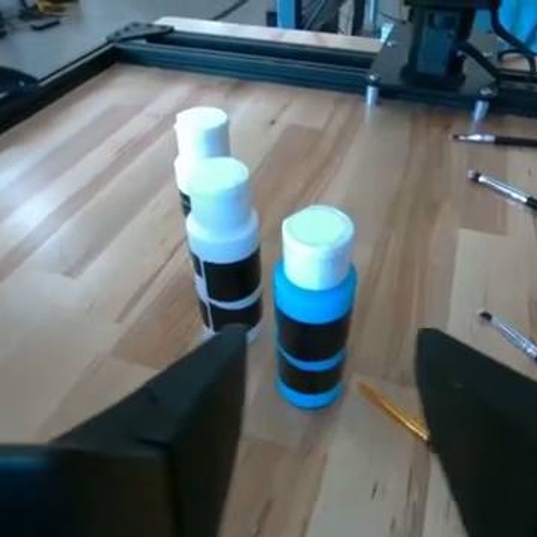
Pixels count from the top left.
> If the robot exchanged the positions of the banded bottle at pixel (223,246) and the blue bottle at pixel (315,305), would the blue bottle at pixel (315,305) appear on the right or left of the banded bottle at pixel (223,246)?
left
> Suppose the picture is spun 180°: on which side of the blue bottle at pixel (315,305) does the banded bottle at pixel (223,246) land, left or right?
right
